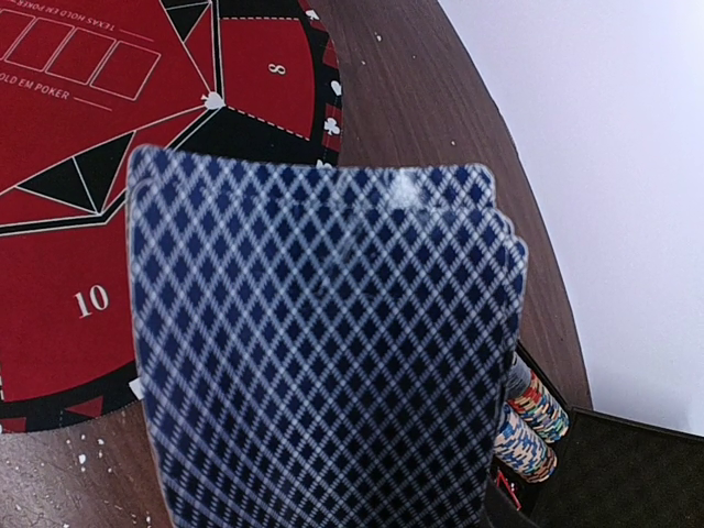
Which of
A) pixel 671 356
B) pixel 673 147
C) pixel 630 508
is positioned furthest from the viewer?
pixel 671 356

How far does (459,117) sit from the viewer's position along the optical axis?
15.28 inches

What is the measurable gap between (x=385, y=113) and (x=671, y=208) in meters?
0.338

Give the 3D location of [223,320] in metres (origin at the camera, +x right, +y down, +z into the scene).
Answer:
(-0.018, 0.008, 0.049)

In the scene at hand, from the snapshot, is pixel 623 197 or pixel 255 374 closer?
pixel 255 374

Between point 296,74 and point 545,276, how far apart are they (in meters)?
0.353

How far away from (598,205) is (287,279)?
0.456 meters

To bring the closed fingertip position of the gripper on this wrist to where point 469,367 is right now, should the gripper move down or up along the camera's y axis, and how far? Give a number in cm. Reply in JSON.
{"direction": "up", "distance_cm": 3.7}

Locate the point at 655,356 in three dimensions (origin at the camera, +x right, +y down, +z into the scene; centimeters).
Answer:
(37.8, 12.2, 36.0)

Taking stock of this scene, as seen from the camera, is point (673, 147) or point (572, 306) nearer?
point (673, 147)

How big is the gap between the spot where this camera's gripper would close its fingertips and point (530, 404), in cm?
25.1

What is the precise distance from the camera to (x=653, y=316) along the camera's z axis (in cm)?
35.6

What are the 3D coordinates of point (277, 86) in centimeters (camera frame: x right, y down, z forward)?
(-6.1, -13.3, 25.9)

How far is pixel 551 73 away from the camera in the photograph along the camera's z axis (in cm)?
38.2

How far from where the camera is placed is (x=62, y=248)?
15.8 cm

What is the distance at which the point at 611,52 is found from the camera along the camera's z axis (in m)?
0.317

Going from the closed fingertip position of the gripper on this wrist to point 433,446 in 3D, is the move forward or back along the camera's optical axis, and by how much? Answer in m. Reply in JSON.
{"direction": "back", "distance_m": 0.033}

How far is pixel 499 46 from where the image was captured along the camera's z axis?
42.0 centimetres

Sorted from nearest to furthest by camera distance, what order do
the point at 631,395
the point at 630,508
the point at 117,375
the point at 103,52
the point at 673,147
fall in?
1. the point at 117,375
2. the point at 103,52
3. the point at 630,508
4. the point at 673,147
5. the point at 631,395

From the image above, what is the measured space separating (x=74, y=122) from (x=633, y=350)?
0.605m

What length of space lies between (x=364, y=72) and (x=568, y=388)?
431 millimetres

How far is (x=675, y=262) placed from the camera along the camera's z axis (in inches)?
12.74

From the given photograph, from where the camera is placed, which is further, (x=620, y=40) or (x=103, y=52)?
(x=620, y=40)

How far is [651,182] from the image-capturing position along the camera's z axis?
1.073ft

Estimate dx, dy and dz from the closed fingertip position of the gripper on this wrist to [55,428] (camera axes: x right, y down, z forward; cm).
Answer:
(-15.8, 3.2, 4.3)

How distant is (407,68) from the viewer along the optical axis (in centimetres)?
35.8

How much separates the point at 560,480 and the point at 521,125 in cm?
41.9
